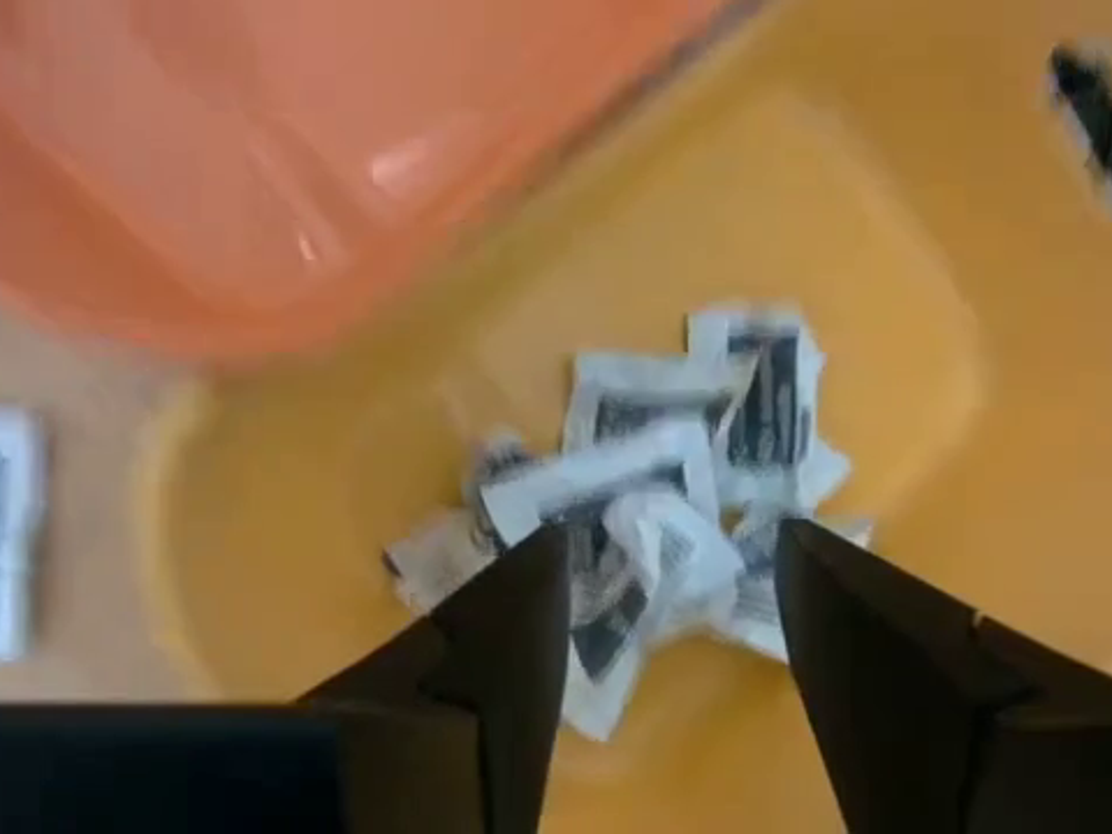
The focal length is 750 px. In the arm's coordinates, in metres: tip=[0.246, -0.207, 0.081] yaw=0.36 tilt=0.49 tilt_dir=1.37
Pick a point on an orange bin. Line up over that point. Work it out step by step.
Orange bin: at (274, 140)
Going straight down, the gripper lands at: (554, 514)
Gap right in the picture ≈ -0.065 m
Gap up in the picture ≈ 0.083 m
Picture right, in the arm's axes = (cos(yaw), sin(yaw)) = (cos(0.36), sin(0.36)) = (0.936, 0.352)
Picture up, in the arm's axes = (-sin(yaw), cos(yaw)) = (-0.352, 0.936)
Move = gap right × picture right + gap up × picture up = -0.065 × (0.936, 0.352) + 0.083 × (-0.352, 0.936) = (-0.090, 0.055) m
New position = tip + move = (0.246, -0.207) + (-0.090, 0.055) = (0.156, -0.152) m
Length of the move = √((-0.090)² + 0.055²) = 0.105 m
Lined up to begin with (within 0.02 m)? 0.105 ≥ 0.02, so no
